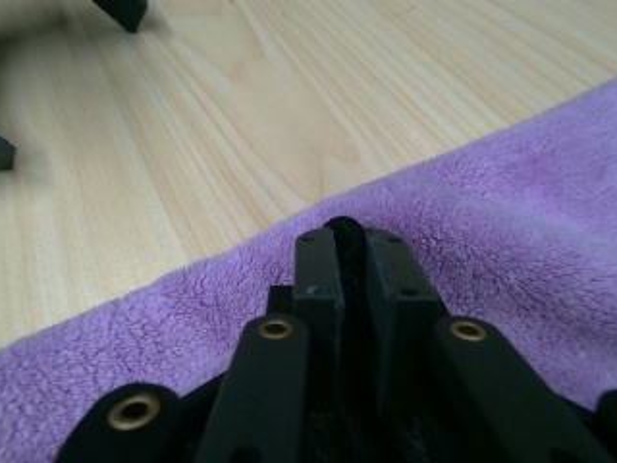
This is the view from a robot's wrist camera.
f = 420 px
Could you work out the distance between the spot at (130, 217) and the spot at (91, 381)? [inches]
It comes to 2.9 inches.

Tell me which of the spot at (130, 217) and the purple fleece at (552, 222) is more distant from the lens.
The more distant is the spot at (130, 217).

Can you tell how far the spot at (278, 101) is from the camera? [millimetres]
177 millimetres.

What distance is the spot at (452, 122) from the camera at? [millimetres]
It's about 164 millimetres away.

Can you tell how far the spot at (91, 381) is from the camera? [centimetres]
9.1 centimetres, roughly.

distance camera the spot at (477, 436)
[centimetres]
That's 5.1 centimetres.

